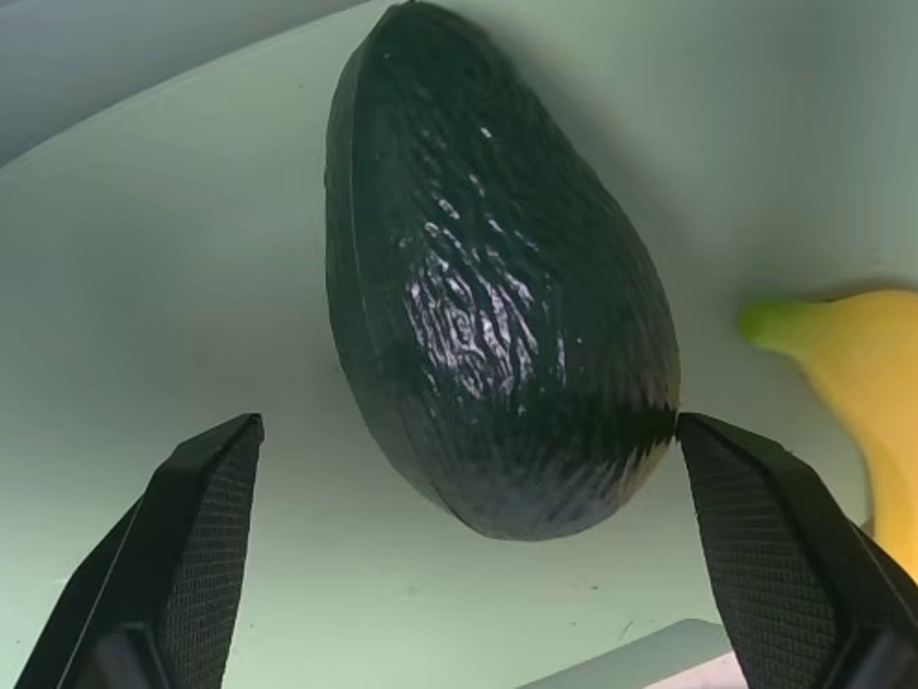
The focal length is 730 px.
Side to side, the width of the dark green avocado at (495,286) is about 2 inches.
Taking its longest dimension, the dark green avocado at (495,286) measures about 3 inches.
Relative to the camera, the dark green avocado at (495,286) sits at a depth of 4 inches.
